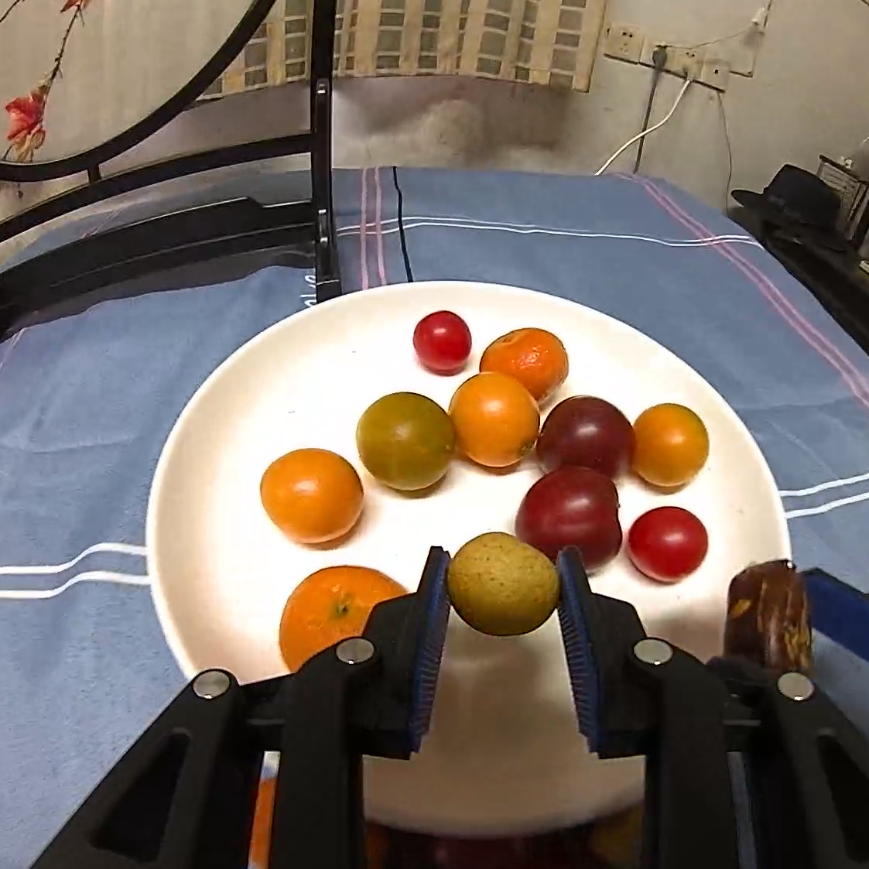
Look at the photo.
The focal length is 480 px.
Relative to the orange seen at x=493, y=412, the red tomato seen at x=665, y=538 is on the right in the image.
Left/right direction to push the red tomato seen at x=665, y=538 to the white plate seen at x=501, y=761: left.
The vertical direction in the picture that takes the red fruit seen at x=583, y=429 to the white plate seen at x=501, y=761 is down.
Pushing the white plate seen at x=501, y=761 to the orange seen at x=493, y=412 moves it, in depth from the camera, farther
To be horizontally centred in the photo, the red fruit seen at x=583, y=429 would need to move left.
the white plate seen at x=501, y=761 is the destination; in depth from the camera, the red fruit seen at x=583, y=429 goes closer
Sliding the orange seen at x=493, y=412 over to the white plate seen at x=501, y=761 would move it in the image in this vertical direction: down.
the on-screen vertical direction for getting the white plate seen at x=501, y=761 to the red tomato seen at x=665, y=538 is up
